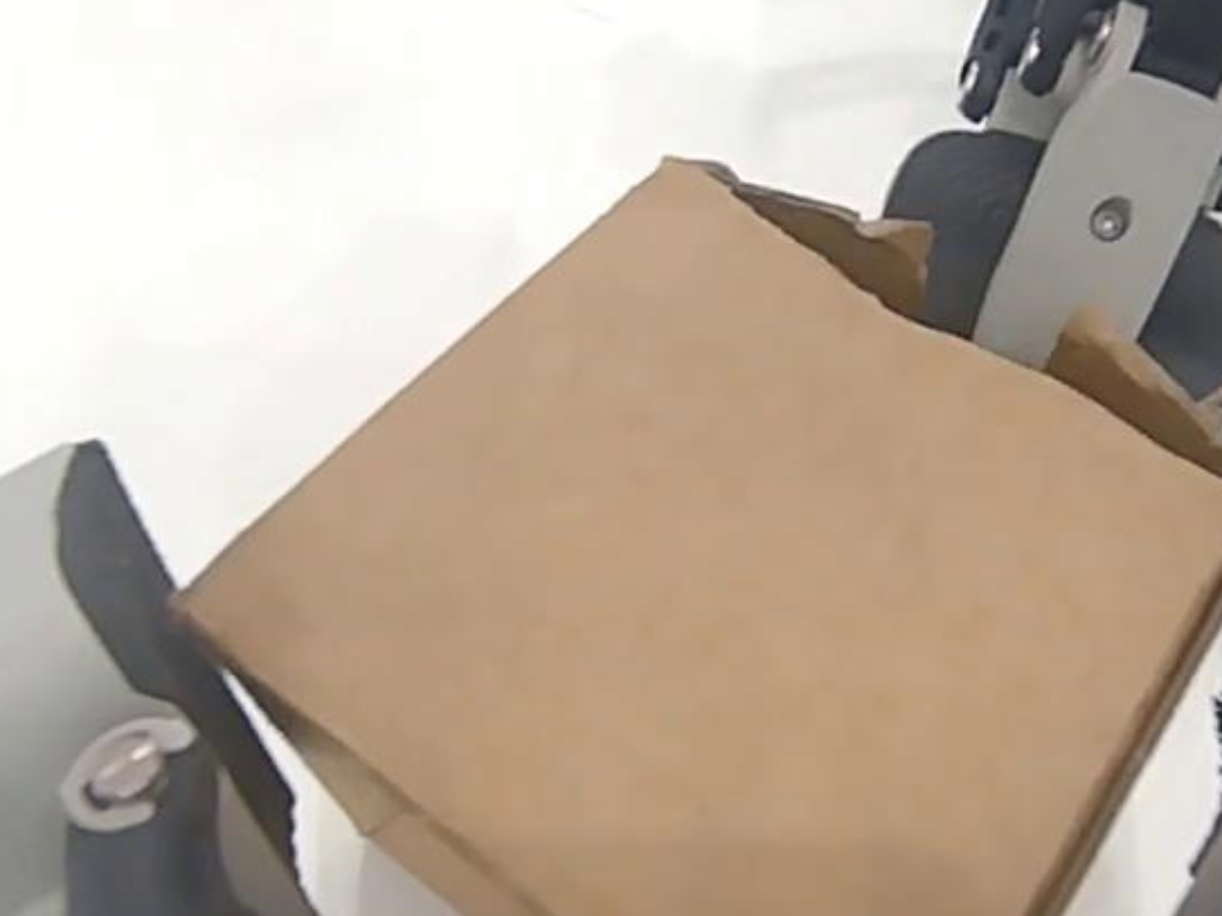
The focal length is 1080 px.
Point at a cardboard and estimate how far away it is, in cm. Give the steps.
Pixel: (743, 635)
Edge pixels: (453, 348), (1083, 864)
Size in pixels = √((1083 - 453)² + (864 - 348)²) = 814 px
Physical size ≈ 8.3 cm
Distance = focal length · physical size / size in pixels = 1080 · 8.3 / 814 = 11.0 cm
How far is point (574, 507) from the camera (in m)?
0.109
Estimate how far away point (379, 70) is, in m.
0.265
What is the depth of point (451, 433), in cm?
11.5
